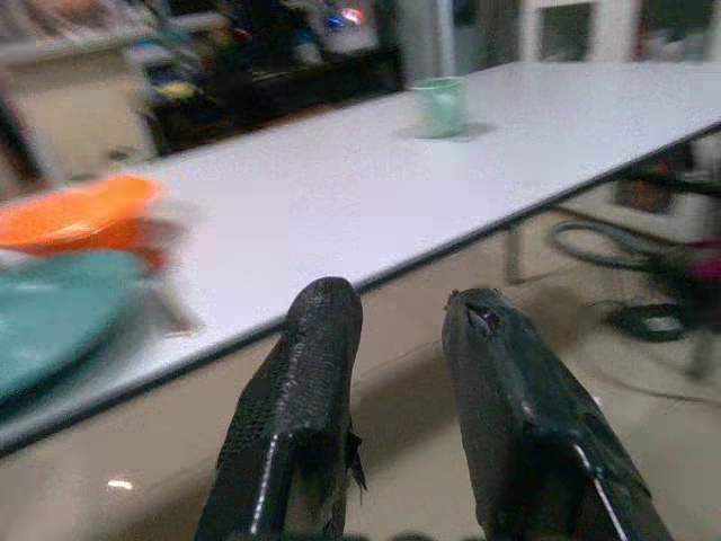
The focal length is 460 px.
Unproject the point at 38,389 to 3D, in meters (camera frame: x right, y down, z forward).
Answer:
(-0.239, 0.086, 0.334)

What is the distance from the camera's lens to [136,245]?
49.5cm

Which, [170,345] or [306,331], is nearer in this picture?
[306,331]

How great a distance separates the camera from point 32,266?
16.40 inches

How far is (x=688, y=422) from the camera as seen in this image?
932mm

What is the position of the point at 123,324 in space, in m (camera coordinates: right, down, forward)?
(-0.207, 0.045, 0.391)

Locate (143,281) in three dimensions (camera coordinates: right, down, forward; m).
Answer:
(-0.222, 0.010, 0.460)

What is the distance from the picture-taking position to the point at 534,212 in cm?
47.3

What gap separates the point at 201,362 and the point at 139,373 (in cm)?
4.4

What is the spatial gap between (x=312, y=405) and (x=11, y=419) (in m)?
0.354

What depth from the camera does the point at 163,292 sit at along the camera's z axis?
435mm

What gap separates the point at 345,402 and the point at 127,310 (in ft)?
1.320

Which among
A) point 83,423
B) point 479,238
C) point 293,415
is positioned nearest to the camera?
point 293,415

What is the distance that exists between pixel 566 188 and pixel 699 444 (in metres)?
0.732

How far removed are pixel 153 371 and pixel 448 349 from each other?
0.306 m

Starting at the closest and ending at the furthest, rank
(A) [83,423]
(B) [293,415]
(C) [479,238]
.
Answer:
(B) [293,415] < (A) [83,423] < (C) [479,238]

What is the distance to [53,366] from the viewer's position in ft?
1.075

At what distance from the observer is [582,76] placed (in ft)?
3.067

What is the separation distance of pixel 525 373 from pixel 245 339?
12.45 inches

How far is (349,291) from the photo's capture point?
0.306 ft

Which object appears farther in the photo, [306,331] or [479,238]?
[479,238]

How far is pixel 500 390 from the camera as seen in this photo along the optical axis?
6.7 centimetres

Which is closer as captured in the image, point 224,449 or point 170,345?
point 224,449
